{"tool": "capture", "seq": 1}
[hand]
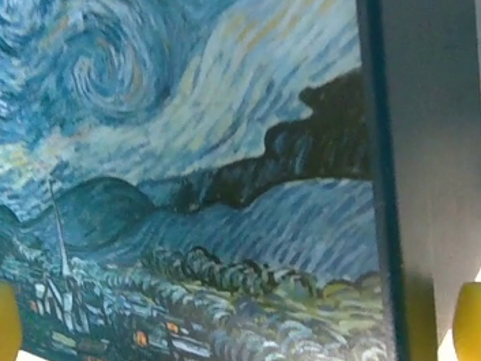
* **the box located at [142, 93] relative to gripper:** left by 1.6 cm, up by 3.3 cm and forward by 1.8 cm
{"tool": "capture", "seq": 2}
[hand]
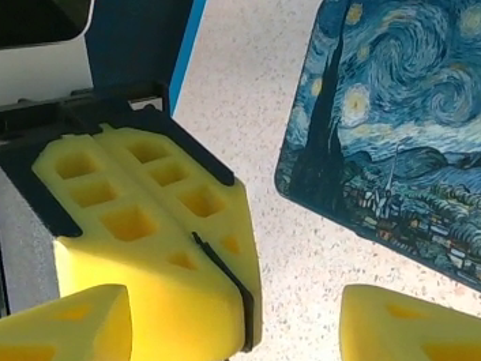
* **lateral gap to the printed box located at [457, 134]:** right by 9.2 cm
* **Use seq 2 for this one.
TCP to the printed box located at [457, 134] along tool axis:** 12.3 cm
